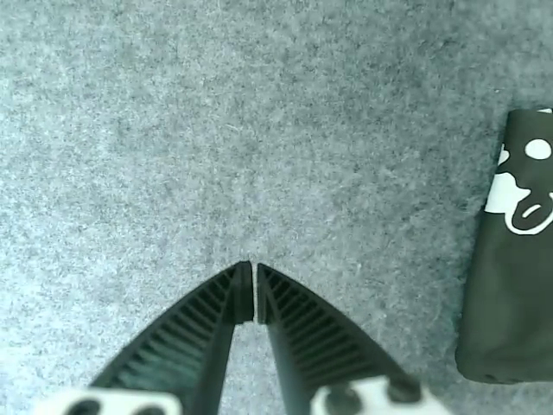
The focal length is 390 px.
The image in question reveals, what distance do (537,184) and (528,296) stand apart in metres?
0.07

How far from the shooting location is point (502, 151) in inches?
8.61

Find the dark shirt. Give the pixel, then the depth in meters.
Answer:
(510, 260), 0.227 meters

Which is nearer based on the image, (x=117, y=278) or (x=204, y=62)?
(x=204, y=62)

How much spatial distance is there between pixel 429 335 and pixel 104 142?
8.97 inches

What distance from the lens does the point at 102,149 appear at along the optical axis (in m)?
0.22

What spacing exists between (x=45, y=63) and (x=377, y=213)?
202 millimetres

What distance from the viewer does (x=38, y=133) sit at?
220 mm

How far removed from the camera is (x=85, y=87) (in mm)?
214

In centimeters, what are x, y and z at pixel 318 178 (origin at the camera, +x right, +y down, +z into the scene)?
(2.5, -1.7, 22.4)

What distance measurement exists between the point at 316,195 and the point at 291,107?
5.2cm

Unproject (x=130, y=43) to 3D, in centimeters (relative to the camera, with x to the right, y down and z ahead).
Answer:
(-7.7, -8.8, 20.9)

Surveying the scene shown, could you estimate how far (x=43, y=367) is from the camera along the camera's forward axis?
25.5cm

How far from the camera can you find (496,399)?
25.8 centimetres

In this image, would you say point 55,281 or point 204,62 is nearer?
point 204,62

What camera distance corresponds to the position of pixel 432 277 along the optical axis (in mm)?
238

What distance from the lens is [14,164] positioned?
0.22 m
